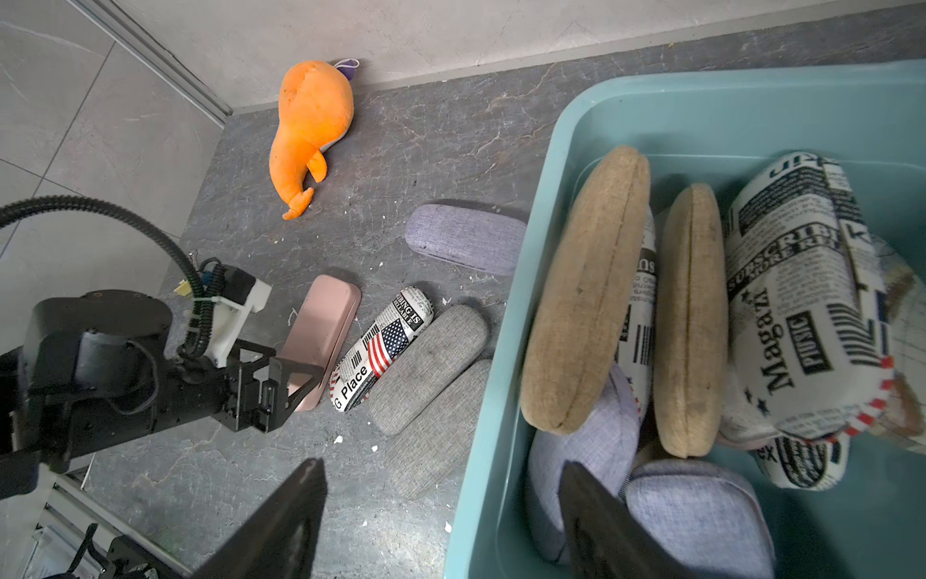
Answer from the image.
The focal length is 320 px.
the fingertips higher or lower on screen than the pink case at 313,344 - Lower.
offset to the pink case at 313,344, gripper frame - 174 mm to the left, then 160 mm down, then 284 mm forward.
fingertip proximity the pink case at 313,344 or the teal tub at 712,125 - The teal tub.
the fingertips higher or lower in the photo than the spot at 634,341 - Lower.
